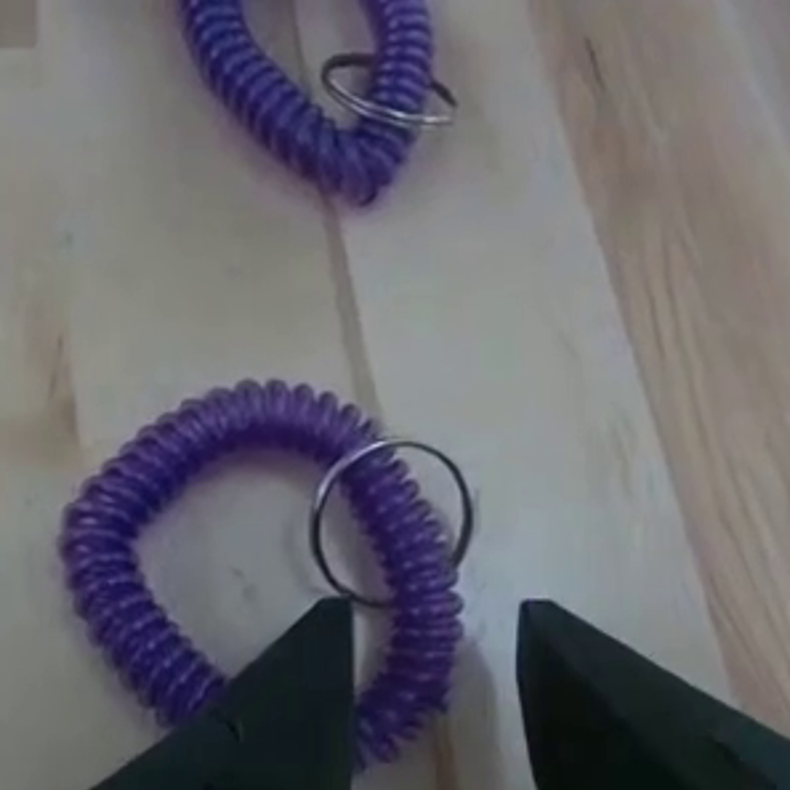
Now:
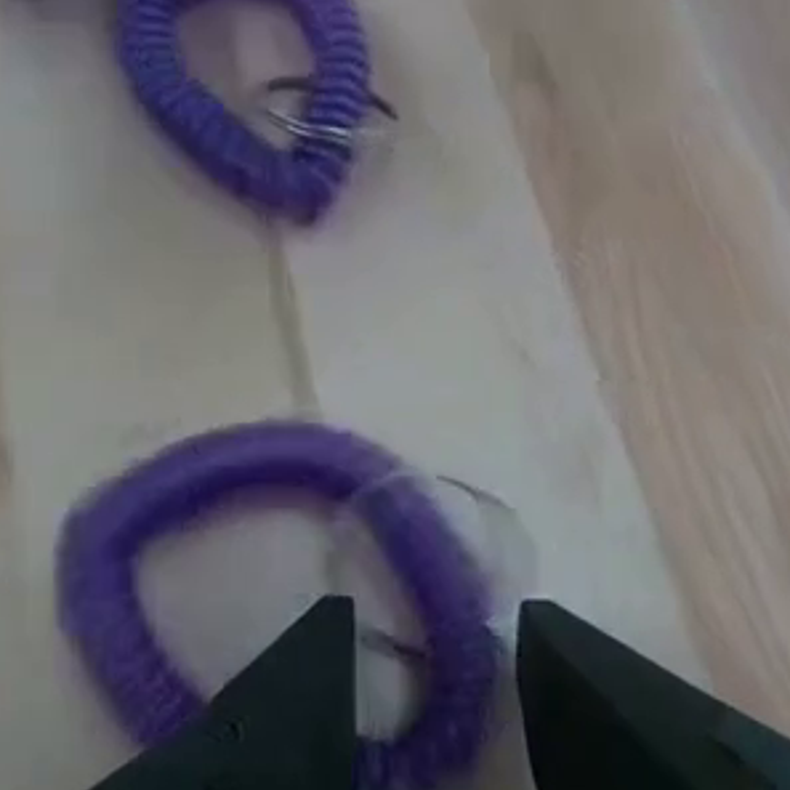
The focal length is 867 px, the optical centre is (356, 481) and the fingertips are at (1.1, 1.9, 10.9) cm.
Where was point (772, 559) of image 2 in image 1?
[788, 553]
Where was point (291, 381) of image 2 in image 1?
[347, 359]
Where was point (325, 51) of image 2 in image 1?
[390, 34]
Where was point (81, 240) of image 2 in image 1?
[144, 206]
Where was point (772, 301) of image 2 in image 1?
out of view
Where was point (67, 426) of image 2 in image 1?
[130, 390]
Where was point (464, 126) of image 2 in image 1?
[516, 115]
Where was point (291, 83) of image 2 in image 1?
[353, 60]
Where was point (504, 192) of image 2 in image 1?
[553, 184]
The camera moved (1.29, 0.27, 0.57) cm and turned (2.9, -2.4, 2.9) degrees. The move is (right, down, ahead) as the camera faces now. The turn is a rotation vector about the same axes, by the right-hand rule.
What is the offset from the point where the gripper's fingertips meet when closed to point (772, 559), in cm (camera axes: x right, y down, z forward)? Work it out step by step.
Match in image 1: (788, 553)
Lens distortion: small
With the camera's turn undone = (788, 553) rotated by (-2.9, 2.4, -2.9) degrees = (841, 576)
Shift in x = 841 - 772 = 69 px
Pixels from centre = 841 - 356 = 485 px
Depth = (focal length * move right - pixels from centre * move ahead) / shift = (867 * 1.29 - 485 * 0.57) / 69 = (1118.43 - 276.45) / 69 = 841.98 / 69 = 12.2 cm
Right of the camera = (x - centre x) * depth / focal length = (772 - 356) * 12.2 / 867 = 5.9 cm
Down from the camera = (y - centre y) * depth / focal length = (559 - 481) * 12.2 / 867 = 1.1 cm
Offset = (right, down, depth) - fingertips = (5.9, 1.1, 12.2) - (1.1, 1.9, 10.9) = (4.8, -0.8, 1.3) cm
Is that point where the fingertips would close? maybe
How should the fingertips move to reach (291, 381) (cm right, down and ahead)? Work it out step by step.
Match in image 1: (347, 359)
Lens distortion: small
With the camera's turn undone = (347, 359) rotated by (-2.9, 2.4, -2.9) degrees = (378, 403)
Shift in x = 378 - 291 = 87 px
Pixels from centre = 378 - 356 = 22 px
Depth = (focal length * move right - pixels from centre * move ahead) / shift = (867 * 1.29 - 22 * 0.57) / 87 = (1118.43 - 12.54) / 87 = 1105.89 / 87 = 12.7 cm
Right of the camera = (x - centre x) * depth / focal length = (291 - 356) * 12.7 / 867 = -1.0 cm
Down from the camera = (y - centre y) * depth / focal length = (381 - 481) * 12.7 / 867 = -1.5 cm
Offset = (right, down, depth) - fingertips = (-1.0, -1.5, 12.7) - (1.1, 1.9, 10.9) = (-2.1, -3.4, 1.8) cm
Is that point where the fingertips would close? no
